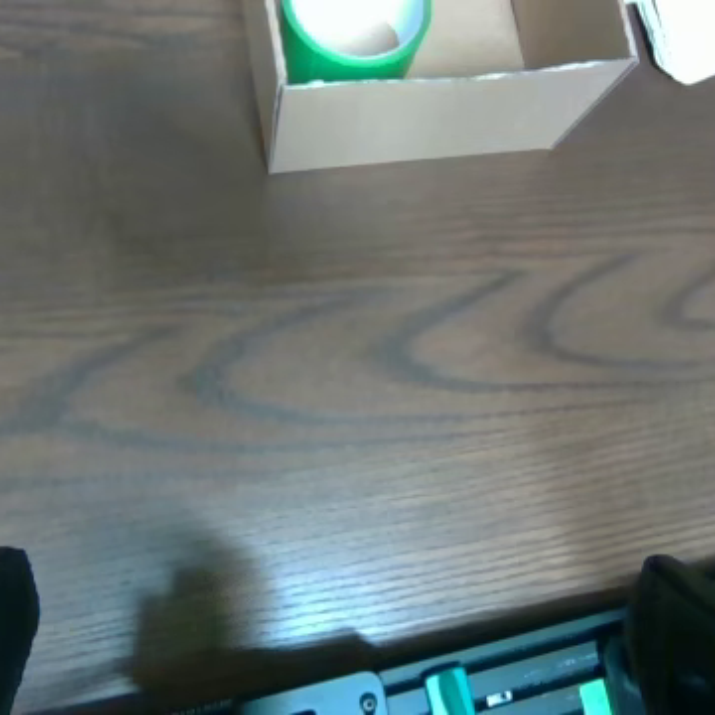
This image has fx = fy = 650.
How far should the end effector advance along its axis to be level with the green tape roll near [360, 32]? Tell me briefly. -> Estimated 40.4 centimetres.
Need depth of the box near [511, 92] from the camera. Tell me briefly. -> Depth: 33.6 centimetres.
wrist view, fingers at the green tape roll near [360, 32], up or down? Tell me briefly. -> Should be up.
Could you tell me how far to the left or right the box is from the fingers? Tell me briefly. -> Around 9.5 centimetres to the right.
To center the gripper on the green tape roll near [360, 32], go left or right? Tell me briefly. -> I'm going with right.
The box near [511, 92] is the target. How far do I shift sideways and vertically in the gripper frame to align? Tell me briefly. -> Move 9.5 centimetres to the right and 4.9 centimetres up.
